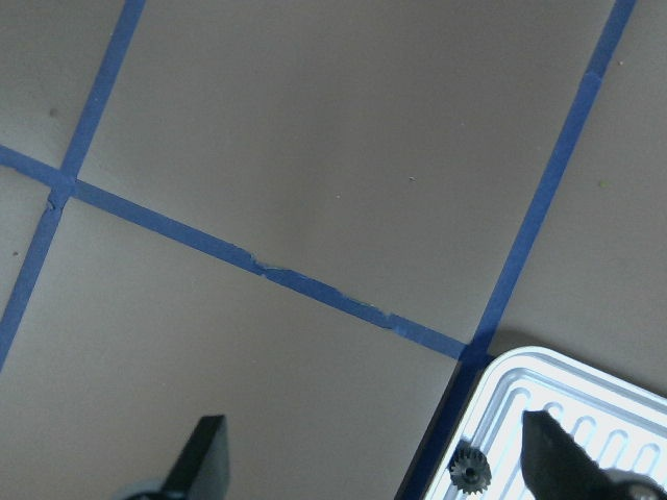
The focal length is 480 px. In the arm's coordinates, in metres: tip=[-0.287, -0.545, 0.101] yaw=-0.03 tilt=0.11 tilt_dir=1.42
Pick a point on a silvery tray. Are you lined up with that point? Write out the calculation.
Silvery tray: at (584, 418)
Spot straight below the gripper: (355, 354)
Gap right in the image ~ 0.125 m
Gap up in the image ~ -0.038 m
Image right, in the arm's axes = (cos(yaw), sin(yaw)) = (cos(-0.03), sin(-0.03)) = (1.000, -0.030)
Image up, in the arm's axes = (-sin(yaw), cos(yaw)) = (0.030, 1.000)
Move = gap right * image right + gap up * image up = 0.125 * (1.000, -0.030) + (-0.038) * (0.030, 1.000) = (0.124, -0.042) m
Goal = tip + move = (-0.287, -0.545) + (0.124, -0.042) = (-0.163, -0.587) m
Distance to move = sqrt(0.124**2 + (-0.042)**2) = 0.131 m
Lined up (within 0.02 m)? 0.131 >= 0.02, so no
